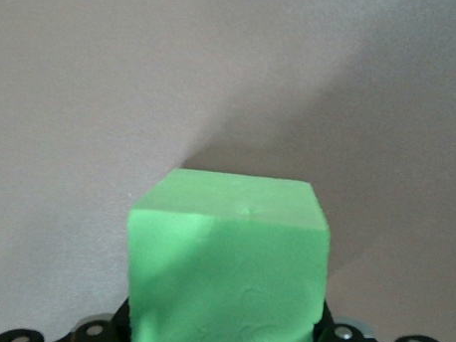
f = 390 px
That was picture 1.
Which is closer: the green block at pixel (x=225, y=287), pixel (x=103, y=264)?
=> Closer: the green block at pixel (x=225, y=287)
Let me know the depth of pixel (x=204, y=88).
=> Somewhere near 169mm.
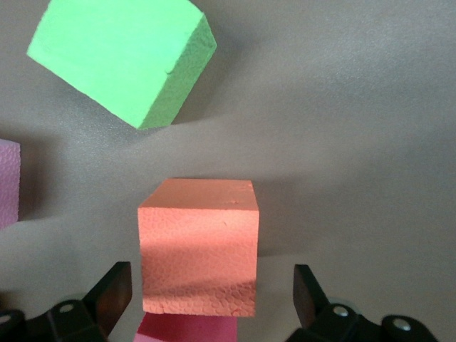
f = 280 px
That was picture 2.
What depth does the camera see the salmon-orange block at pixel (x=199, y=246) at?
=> Approximately 137mm.
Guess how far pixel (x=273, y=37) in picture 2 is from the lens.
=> Maybe 173mm.
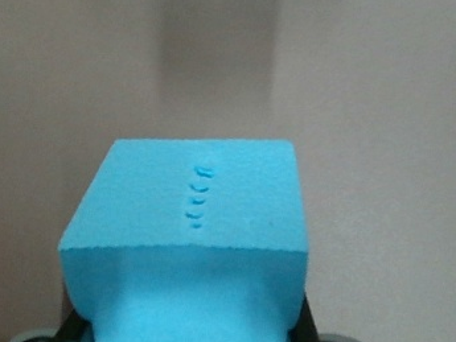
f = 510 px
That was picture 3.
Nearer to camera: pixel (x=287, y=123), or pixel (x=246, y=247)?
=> The nearer one is pixel (x=246, y=247).
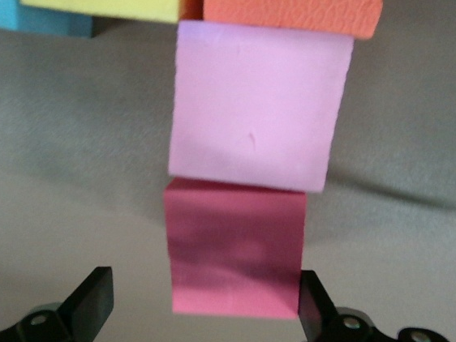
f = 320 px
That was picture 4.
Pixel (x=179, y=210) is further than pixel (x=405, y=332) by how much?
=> Depth difference is 32mm.
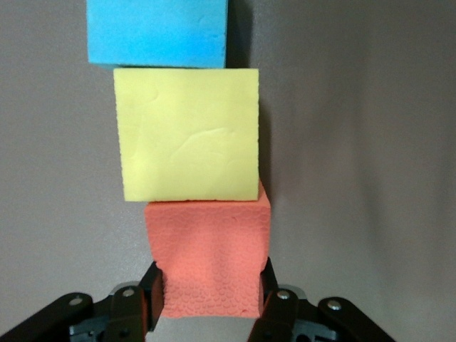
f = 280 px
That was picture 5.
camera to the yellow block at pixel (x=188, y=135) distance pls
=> The camera is 123mm from the yellow block at pixel (x=188, y=135).
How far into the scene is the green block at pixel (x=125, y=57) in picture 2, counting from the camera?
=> 122mm or so.
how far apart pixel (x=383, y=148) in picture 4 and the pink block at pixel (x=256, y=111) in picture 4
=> Just about 95mm.
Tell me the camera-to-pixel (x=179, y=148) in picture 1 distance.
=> Maybe 175mm.
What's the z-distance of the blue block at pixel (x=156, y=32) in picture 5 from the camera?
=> 115mm.
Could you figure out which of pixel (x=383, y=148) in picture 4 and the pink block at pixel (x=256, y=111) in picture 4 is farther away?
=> The farther one is pixel (x=383, y=148) in picture 4.
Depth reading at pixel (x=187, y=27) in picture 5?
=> Roughly 116mm.
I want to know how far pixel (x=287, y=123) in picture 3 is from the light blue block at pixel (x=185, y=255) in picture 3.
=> Somewhere around 174mm.
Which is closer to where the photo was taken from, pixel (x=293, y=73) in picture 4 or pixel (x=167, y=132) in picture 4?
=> Pixel (x=293, y=73) in picture 4 is nearer the lens.
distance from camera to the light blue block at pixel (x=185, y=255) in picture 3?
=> Roughly 119mm from the viewpoint.
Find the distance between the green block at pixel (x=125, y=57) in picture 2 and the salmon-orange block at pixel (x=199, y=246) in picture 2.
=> Just about 94mm.
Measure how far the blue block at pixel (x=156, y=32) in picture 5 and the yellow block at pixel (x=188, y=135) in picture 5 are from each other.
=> Around 45mm, point to point.
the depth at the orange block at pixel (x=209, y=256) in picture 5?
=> Close to 134mm.
